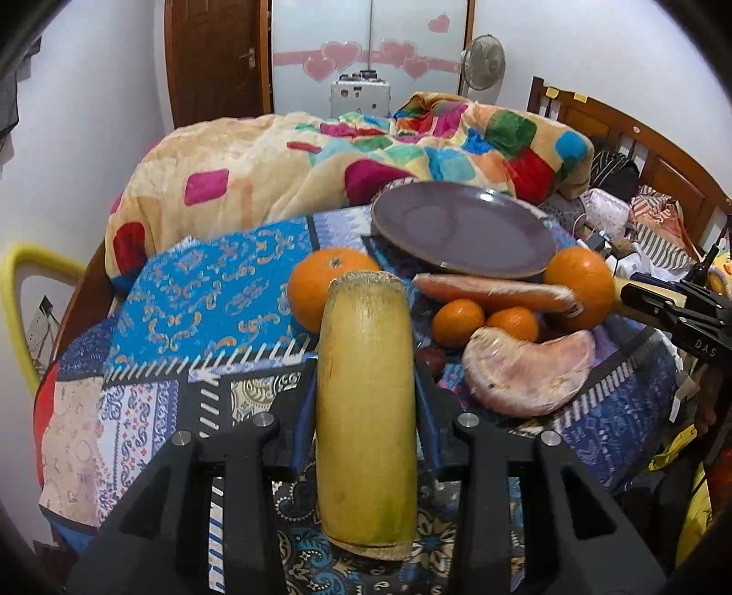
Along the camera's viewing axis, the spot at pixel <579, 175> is 57.3 centimeters out.
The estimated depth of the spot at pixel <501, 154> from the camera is 60.4 centimeters.
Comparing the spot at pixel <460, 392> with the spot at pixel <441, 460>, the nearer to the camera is the spot at pixel <441, 460>.
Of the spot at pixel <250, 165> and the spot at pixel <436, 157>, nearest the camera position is the spot at pixel <250, 165>.
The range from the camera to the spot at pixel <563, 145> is 49.2 centimeters.
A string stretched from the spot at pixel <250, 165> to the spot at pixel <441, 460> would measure 55.5 centimeters.
